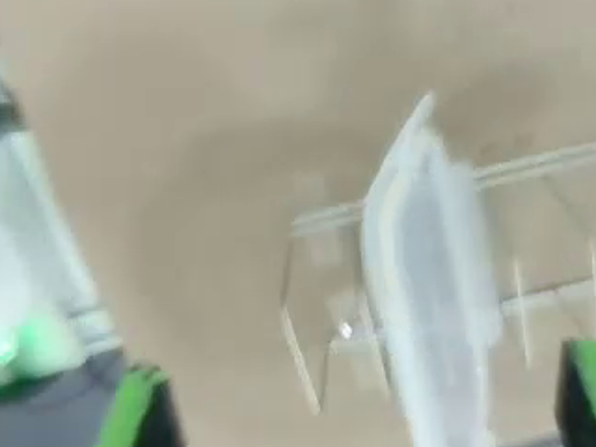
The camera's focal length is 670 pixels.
Find out if pixel (112,47) is farther than 300 millimetres from the camera
(Y/N)
Y
Could you figure out which of pixel (81,419) and pixel (138,211) is farther away?
It would be pixel (81,419).
Which one is closer up, pixel (395,287) or pixel (79,196)?
That's pixel (395,287).
How far is pixel (395,287) located from pixel (112,47)?
roughly 228 millimetres
Depth reading at pixel (194,297)?
Approximately 429 millimetres.
What depth does the camera see pixel (84,62) at?
Roughly 377 millimetres.
